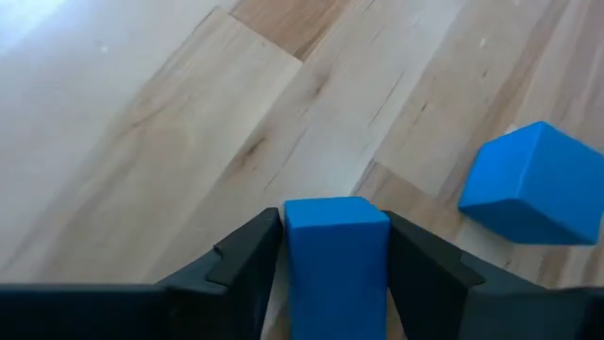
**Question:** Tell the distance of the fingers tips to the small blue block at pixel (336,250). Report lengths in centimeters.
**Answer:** 2.2cm.

